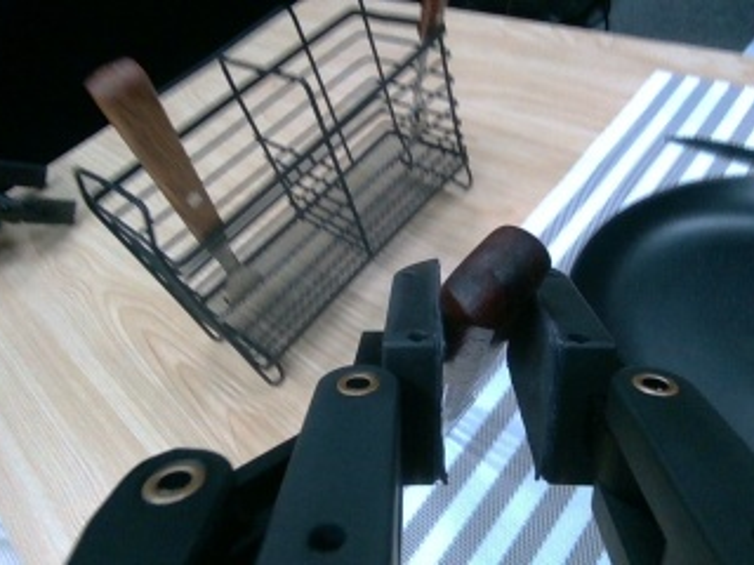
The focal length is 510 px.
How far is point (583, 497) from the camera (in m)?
0.24
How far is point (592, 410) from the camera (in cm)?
7.8
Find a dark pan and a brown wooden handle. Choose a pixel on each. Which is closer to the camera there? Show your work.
Dark pan: at (750, 276), depth: about 28.6 cm
Brown wooden handle: at (118, 85), depth: about 15.3 cm
Comparison: 15.3 < 28.6
Closer: brown wooden handle
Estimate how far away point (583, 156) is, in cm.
39.1
